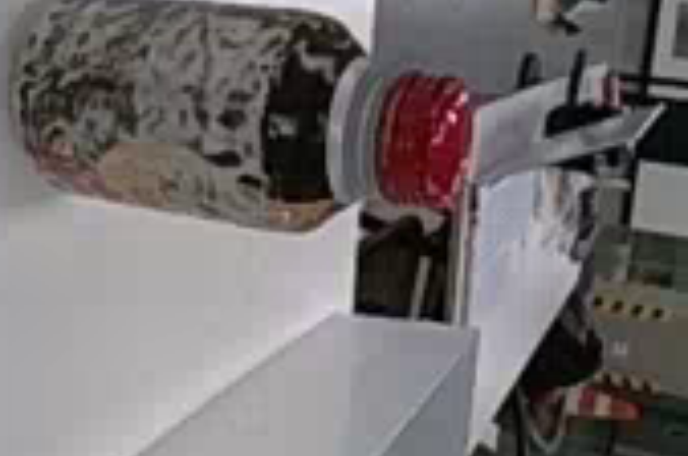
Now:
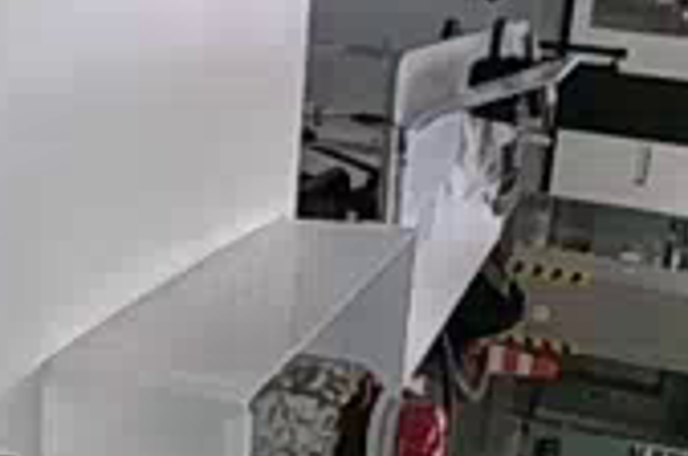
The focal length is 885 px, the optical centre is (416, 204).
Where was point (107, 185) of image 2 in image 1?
[140, 314]
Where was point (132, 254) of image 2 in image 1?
[168, 381]
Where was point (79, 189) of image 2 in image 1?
[108, 324]
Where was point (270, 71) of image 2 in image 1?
hidden
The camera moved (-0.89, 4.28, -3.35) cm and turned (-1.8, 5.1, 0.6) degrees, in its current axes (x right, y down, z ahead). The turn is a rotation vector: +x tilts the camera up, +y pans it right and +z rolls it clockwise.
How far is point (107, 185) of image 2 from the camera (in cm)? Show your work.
Match in image 1: (140, 314)
Lens distortion: small
With the camera's turn undone = (140, 314) rotated by (1.8, -5.1, -0.6) degrees = (53, 292)
Shift in y = 292 − 185 = 107 px
Pixels from centre = 292 − 204 = 88 px
Depth = (focal length × move down − pixels from centre × move ahead) / shift = (885 × 4.28 − 88 × (-3.35)) / 107 = (3787.8 − (-294.8)) / 107 = 4082.6 / 107 = 38.2 cm
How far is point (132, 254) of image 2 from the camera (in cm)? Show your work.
Match in image 1: (168, 381)
Lens distortion: small
With the camera's turn undone = (168, 381) rotated by (1.8, -5.1, -0.6) degrees = (84, 360)
Shift in y = 360 − 254 = 106 px
Pixels from centre = 360 − 204 = 156 px
Depth = (focal length × move down − pixels from centre × move ahead) / shift = (885 × 4.28 − 156 × (-3.35)) / 106 = (3787.8 − (-522.6)) / 106 = 4310.4 / 106 = 40.7 cm
